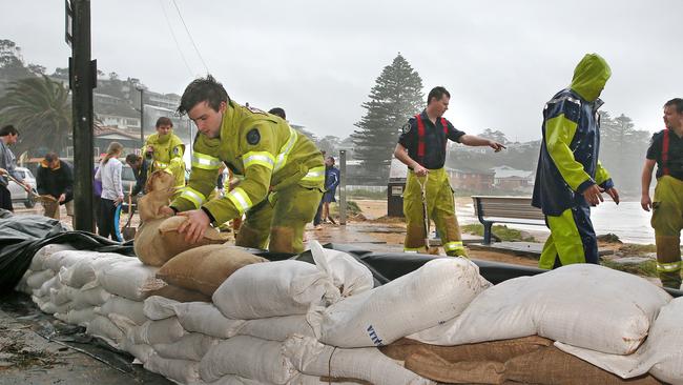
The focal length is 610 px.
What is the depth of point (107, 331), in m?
3.465
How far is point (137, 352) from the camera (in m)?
3.154
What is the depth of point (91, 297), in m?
3.703
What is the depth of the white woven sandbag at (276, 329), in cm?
235.4
